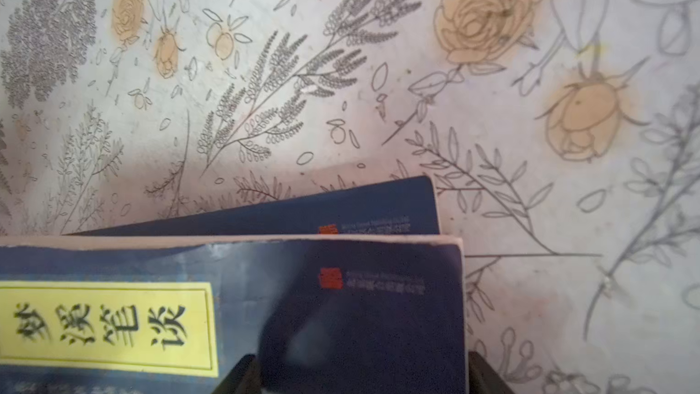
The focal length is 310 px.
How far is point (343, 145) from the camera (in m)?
0.111
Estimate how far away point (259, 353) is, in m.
0.095
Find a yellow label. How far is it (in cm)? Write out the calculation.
Pixel: (133, 326)
Edge pixels: (98, 368), (99, 282)
Size in pixels = √((99 − 98)² + (368 − 282)²) = 86 px
Real size ≈ 2.9 cm
Distance = focal length × real size / size in pixels = 310 × 2.9 / 86 = 10.5 cm
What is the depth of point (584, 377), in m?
0.084
